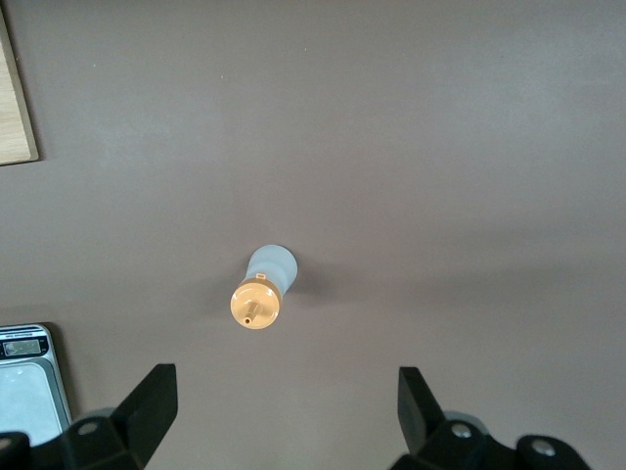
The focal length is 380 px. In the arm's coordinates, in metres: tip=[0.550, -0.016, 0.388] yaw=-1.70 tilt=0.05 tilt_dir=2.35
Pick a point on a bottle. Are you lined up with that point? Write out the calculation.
Bottle: at (262, 295)
Where the gripper would land: (313, 236)
Gap right in the image ≈ -0.051 m
Gap up in the image ≈ -0.038 m
Image right, in the arm's axes = (cos(yaw), sin(yaw)) = (cos(-1.70), sin(-1.70)) = (-0.129, -0.992)
Image up, in the arm's axes = (-sin(yaw), cos(yaw)) = (0.992, -0.129)
Move = gap right × image right + gap up × image up = -0.051 × (-0.129, -0.992) + (-0.038) × (0.992, -0.129) = (-0.031, 0.055) m
Target = tip + move = (0.550, -0.016) + (-0.031, 0.055) = (0.519, 0.039) m
Distance to move = √((-0.031)² + 0.055²) = 0.063 m
Lined up (within 0.02 m)? 0.063 ≥ 0.02, so no
